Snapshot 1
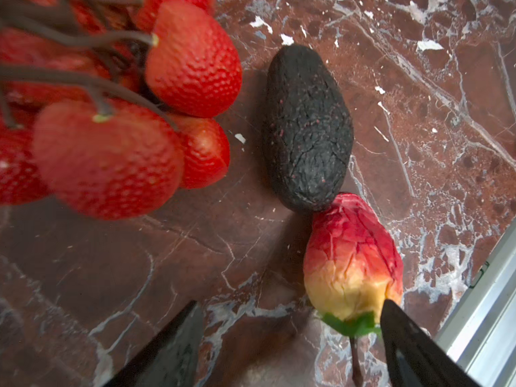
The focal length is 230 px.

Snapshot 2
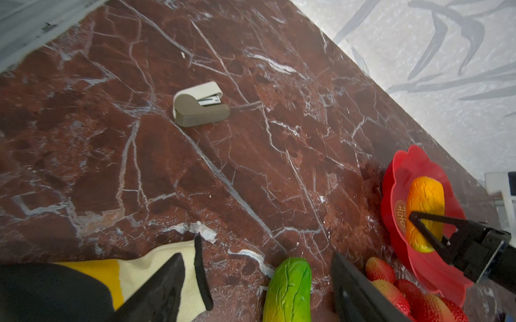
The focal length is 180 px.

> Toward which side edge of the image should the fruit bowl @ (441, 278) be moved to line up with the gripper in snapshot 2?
Left.
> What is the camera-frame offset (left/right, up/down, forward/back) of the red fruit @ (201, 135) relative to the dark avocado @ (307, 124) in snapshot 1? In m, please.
Left by 0.045 meters; down by 0.008 meters; back by 0.013 meters.
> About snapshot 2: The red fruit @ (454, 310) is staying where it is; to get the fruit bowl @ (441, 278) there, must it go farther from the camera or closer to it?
Closer.
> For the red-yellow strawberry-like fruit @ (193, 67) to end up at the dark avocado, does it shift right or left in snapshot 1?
Right.
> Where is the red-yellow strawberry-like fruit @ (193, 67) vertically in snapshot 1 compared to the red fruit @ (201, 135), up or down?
Up.
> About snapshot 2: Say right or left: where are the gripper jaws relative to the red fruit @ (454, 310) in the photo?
Left.
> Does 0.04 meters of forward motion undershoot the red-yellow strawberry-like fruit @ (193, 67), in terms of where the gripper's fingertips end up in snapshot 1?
No.
